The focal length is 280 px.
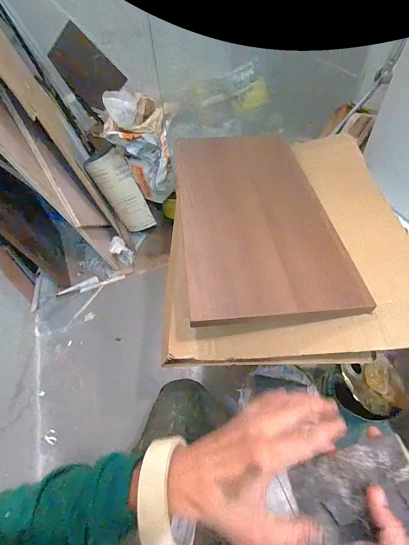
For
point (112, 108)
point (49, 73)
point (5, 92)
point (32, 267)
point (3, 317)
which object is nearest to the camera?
point (5, 92)

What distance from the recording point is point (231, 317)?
38.1cm

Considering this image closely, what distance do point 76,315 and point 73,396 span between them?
0.293 metres

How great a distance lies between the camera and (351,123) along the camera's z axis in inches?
29.62

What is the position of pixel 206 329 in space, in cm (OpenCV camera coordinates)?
(0.4, 9.5, 46.1)

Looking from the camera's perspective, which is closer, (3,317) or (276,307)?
(276,307)

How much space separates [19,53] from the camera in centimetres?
112.2

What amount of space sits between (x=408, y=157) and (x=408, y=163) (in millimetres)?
13

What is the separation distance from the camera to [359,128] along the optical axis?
0.746 m

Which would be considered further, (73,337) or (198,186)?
(73,337)

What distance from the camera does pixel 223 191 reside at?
1.808 feet

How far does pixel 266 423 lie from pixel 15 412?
0.801 metres

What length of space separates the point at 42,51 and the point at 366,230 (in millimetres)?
1493

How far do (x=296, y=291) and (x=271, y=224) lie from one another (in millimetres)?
142

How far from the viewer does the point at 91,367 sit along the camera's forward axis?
3.110ft

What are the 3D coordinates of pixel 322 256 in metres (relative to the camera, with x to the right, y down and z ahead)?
(0.192, -0.027, 0.454)

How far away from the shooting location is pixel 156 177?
100.6cm

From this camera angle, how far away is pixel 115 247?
1145mm

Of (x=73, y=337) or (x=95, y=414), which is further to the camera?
(x=73, y=337)

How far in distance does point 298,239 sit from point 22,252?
0.997 meters

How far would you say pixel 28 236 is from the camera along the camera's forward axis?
1.056 meters

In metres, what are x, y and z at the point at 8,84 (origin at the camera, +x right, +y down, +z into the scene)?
(-0.560, -0.537, 0.797)

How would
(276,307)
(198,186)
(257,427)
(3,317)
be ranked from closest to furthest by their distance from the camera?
(257,427) < (276,307) < (198,186) < (3,317)
